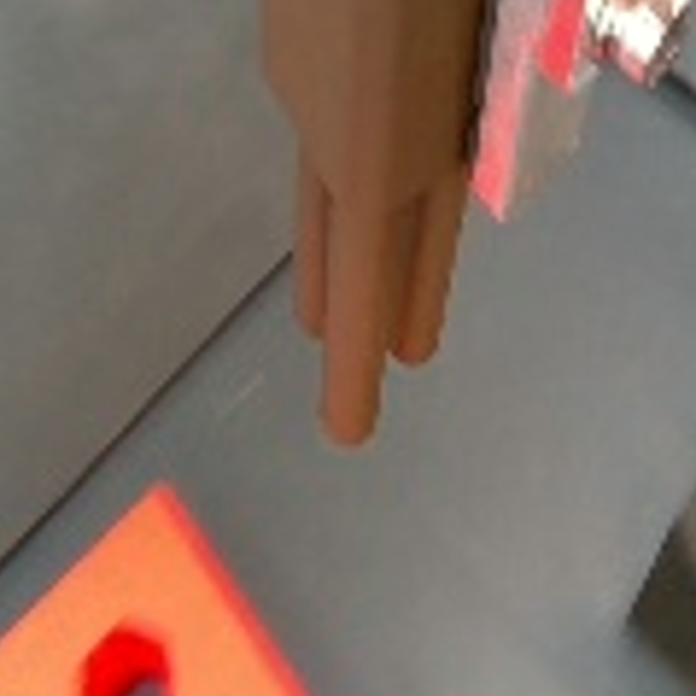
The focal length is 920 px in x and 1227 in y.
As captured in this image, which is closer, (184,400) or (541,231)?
(184,400)

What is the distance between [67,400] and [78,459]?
0.021 metres

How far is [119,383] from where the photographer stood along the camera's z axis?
0.427 meters

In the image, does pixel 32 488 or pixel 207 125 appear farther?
pixel 207 125

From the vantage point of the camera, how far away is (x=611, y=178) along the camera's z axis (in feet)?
1.639

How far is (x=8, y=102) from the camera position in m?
0.390

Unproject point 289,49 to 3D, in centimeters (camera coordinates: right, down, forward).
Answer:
(-0.9, -3.4, 13.5)

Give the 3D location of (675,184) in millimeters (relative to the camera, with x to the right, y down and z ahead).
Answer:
(180, -68, 498)

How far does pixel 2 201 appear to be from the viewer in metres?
0.393

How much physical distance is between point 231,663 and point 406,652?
85 millimetres

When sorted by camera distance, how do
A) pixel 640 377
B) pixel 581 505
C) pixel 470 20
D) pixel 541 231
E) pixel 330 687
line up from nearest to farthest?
pixel 470 20
pixel 330 687
pixel 581 505
pixel 640 377
pixel 541 231

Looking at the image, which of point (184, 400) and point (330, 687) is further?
point (184, 400)

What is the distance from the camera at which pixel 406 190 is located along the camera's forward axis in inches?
5.30

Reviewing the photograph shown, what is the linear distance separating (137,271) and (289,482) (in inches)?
4.01

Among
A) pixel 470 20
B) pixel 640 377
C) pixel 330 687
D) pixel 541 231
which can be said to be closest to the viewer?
pixel 470 20

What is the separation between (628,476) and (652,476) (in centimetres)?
1.1

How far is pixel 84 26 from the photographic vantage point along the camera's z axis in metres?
0.405

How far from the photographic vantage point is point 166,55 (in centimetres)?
42.7

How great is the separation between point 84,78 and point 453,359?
20.1cm

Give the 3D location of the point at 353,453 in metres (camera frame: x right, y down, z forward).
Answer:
(0.003, 0.036, 0.432)

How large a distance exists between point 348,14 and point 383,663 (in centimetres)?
30.7

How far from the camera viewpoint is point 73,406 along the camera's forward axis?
0.416 metres

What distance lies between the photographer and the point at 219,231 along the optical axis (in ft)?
1.470
